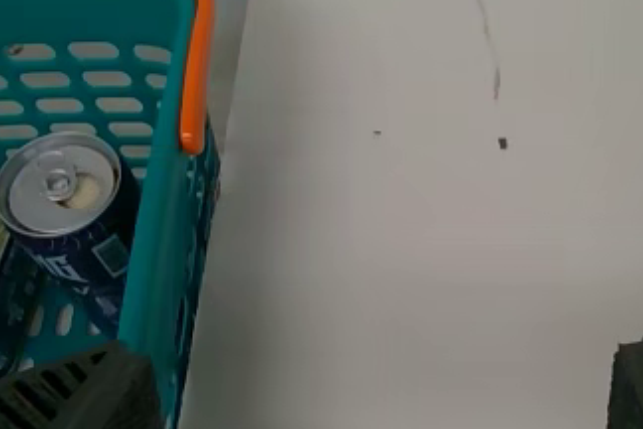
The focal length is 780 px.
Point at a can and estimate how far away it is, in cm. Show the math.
Location: (68, 195)
Opposite edges: (40, 265), (134, 177)
Apparent size = √((134 − 40)² + (265 − 177)²) = 129 px
True size ≈ 5.6 cm
Depth = focal length × true size / apparent size = 780 × 5.6 / 129 = 33.9 cm
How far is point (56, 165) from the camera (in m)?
0.34
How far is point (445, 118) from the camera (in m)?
0.36
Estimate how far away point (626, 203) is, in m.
0.34
